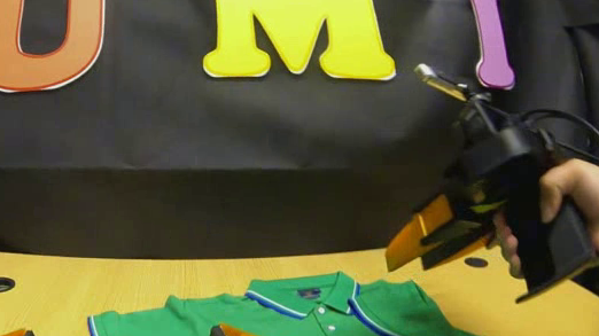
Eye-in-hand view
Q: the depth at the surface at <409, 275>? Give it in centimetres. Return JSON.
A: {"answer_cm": 57.0}
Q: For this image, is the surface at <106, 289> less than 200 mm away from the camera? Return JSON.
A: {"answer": false}
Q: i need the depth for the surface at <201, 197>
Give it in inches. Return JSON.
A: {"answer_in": 22.2}
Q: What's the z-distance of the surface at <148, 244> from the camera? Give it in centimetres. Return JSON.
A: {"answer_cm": 55.8}
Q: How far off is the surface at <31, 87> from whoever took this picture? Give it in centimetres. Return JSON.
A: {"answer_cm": 46.6}
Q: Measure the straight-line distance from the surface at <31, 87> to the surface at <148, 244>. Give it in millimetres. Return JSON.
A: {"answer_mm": 367}
